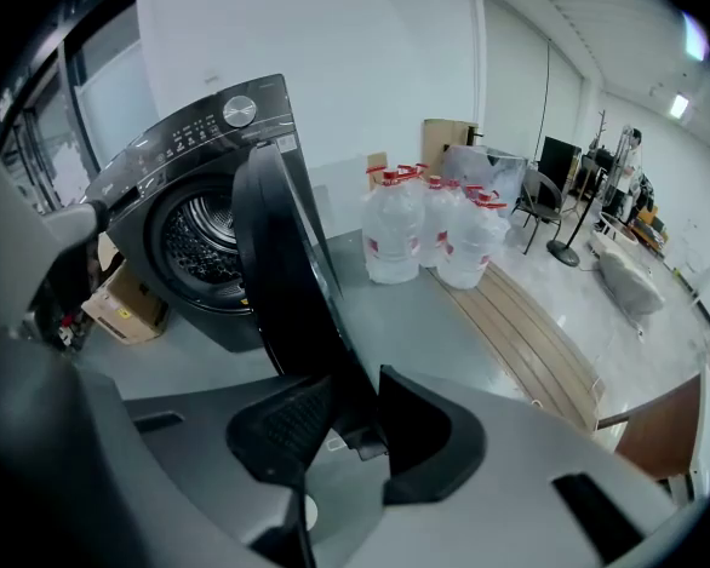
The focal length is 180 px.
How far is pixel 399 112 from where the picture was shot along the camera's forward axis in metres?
0.973

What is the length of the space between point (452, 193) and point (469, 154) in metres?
0.574

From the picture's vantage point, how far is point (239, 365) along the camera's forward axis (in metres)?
0.752

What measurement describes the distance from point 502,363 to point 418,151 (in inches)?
60.59

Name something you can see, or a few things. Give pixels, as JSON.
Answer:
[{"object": "washer", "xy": [205, 136]}, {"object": "drum", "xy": [199, 233]}]

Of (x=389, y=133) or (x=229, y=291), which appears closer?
(x=229, y=291)

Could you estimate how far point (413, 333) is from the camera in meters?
0.759

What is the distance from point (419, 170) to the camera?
1.032m

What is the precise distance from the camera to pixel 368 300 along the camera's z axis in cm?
88.2

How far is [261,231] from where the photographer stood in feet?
0.283

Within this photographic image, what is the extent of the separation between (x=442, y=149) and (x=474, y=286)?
118.6 cm

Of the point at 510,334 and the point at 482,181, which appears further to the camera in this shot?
the point at 482,181

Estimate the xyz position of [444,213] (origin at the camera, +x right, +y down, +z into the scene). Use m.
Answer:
(0.447, -0.354, 0.824)

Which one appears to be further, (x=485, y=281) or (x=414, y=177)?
(x=485, y=281)

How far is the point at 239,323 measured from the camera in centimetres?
64.4

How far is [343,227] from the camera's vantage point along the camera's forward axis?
1.294 metres

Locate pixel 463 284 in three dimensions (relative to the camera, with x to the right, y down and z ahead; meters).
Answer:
(0.591, 0.002, 0.903)

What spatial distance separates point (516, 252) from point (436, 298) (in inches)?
48.48
